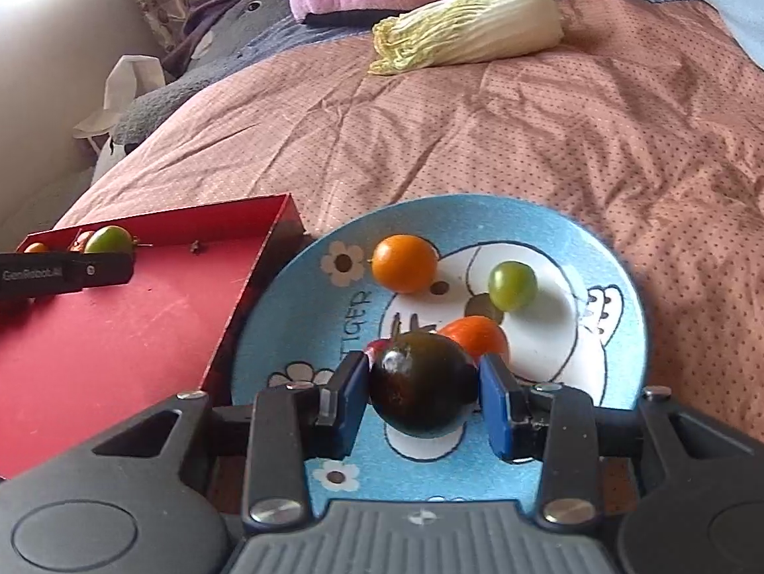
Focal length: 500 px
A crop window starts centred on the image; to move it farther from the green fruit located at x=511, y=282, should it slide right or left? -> left
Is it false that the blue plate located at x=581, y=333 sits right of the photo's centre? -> no
